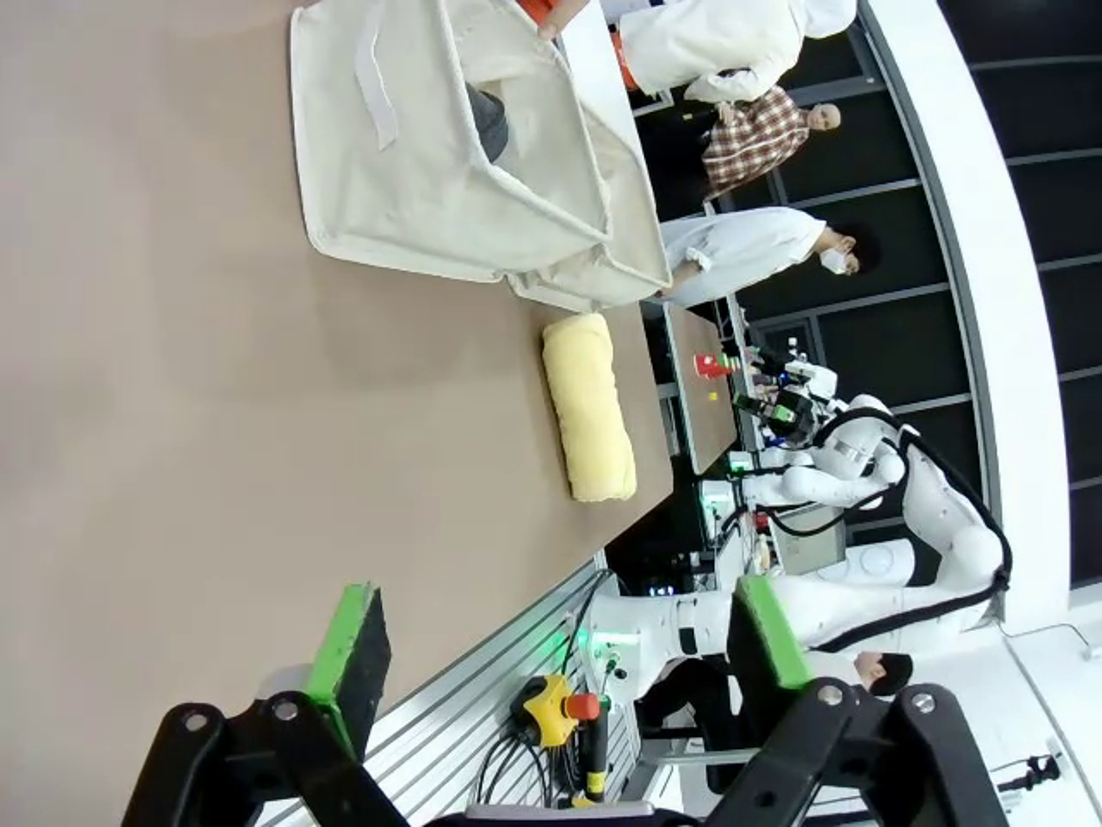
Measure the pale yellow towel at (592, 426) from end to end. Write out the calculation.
Physical size ≈ 20.4 cm
Endpoints: (571, 317), (606, 498)
Apparent size = √((606 − 571)² + (498 − 317)²) = 184 px
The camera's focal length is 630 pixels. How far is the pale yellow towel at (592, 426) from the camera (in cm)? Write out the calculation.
Depth = focal length × physical size ÷ apparent size = 630 × 20.4 ÷ 184 = 69.8 cm
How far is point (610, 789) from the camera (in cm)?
99.3
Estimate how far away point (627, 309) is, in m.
1.12
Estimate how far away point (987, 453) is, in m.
3.33
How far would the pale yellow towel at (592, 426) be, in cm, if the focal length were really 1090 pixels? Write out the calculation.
Depth = focal length × physical size ÷ apparent size = 1090 × 20.4 ÷ 184 = 120.8 cm
